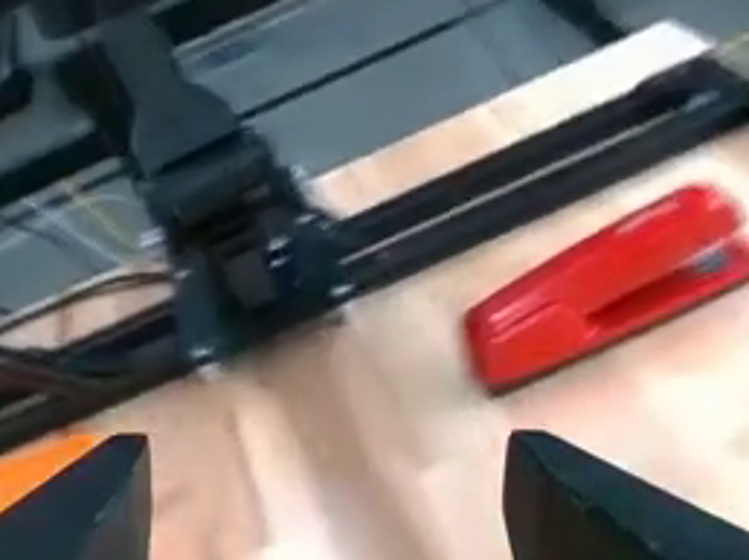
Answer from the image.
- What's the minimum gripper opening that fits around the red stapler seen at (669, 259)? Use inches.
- 2.3 inches
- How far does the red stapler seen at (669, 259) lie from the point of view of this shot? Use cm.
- 52.3 centimetres
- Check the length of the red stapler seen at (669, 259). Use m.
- 0.166 metres
